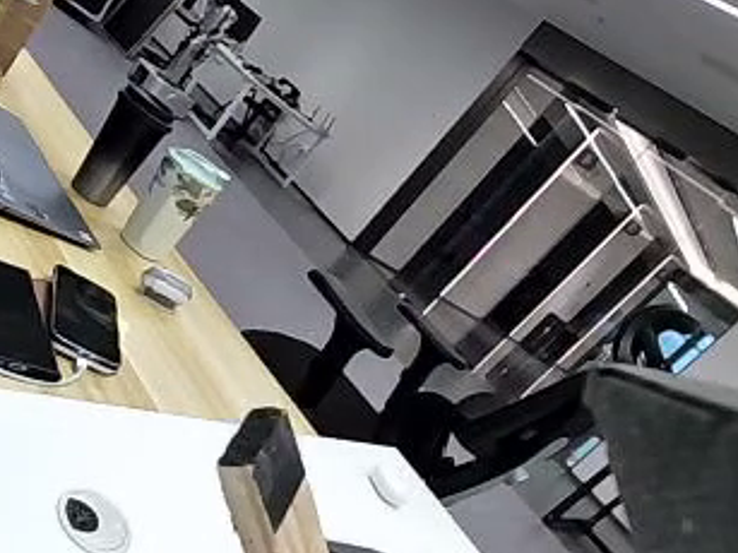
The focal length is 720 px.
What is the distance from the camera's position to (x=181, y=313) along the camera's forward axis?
93.9 cm

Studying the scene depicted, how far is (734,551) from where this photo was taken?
6.6cm

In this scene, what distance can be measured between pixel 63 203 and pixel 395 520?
59.0 centimetres

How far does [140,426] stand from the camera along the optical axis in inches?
24.40

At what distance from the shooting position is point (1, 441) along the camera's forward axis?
472mm

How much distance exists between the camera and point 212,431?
2.337ft

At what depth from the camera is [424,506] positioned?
0.99 m

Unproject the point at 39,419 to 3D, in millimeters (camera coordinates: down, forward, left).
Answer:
(109, 525, 253)

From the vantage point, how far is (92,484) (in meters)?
0.51

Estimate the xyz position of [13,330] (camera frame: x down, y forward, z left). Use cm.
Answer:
(4.5, 59.4, 30.6)

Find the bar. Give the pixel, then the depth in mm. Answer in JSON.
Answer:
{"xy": [287, 546], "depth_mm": 193}

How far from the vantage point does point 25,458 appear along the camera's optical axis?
47.6 cm

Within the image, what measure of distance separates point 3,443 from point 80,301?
0.866ft
